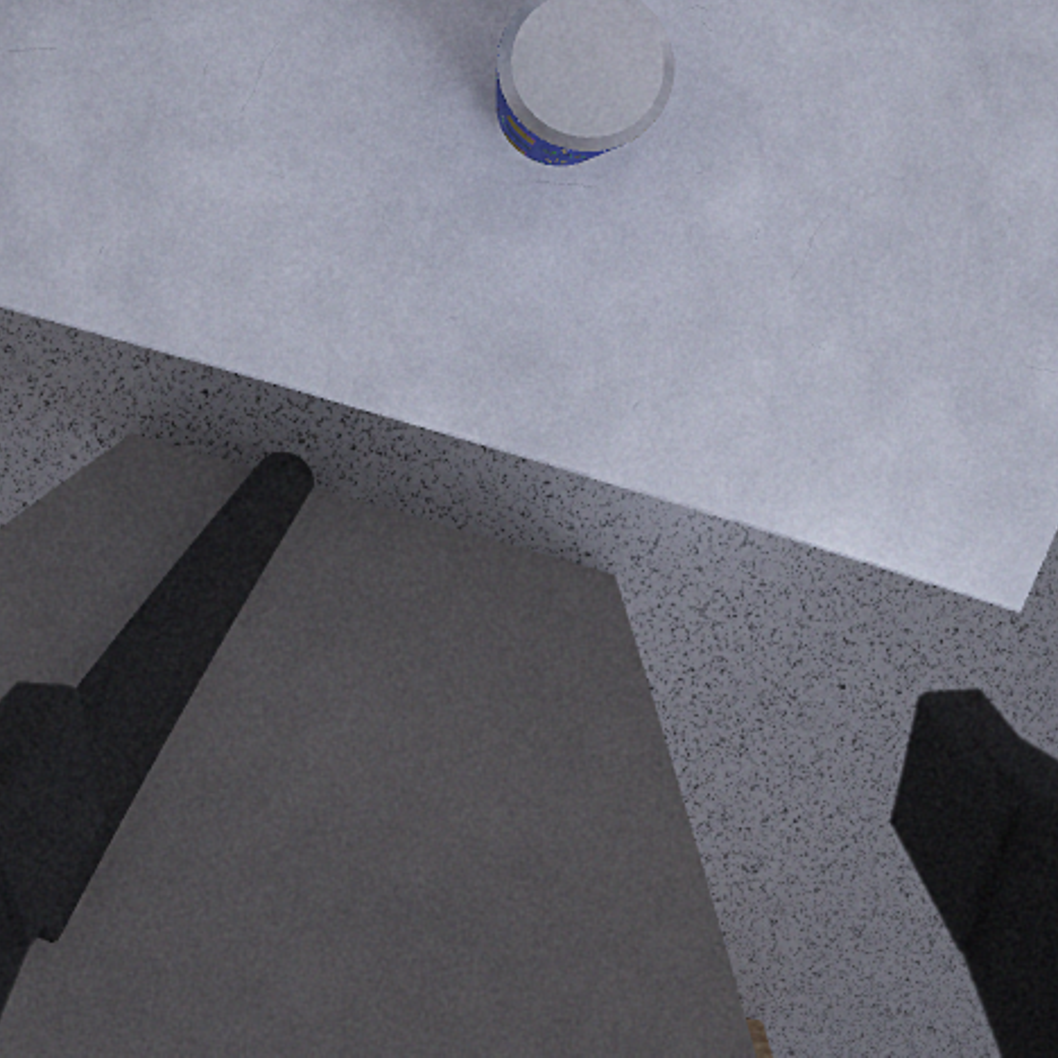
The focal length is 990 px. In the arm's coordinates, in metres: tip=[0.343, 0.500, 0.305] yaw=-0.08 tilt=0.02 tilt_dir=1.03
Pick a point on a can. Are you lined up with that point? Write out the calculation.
Can: at (582, 73)
Where the gripper would land: (494, 351)
Error right in the image ~ 0.025 m
Error up in the image ~ 0.104 m
Image right, in the arm's axes = (cos(yaw), sin(yaw)) = (cos(-0.08), sin(-0.08)) = (0.997, -0.080)
Image up, in the arm's axes = (-sin(yaw), cos(yaw)) = (0.080, 0.997)
Move = error right * image right + error up * image up = 0.025 * (0.997, -0.080) + 0.104 * (0.080, 0.997) = (0.033, 0.102) m
New position = tip + move = (0.343, 0.500) + (0.033, 0.102) = (0.376, 0.602) m
Length of the move = sqrt(0.033**2 + 0.102**2) = 0.107 m
Lined up (within 0.02 m)? 0.107 >= 0.02, so no
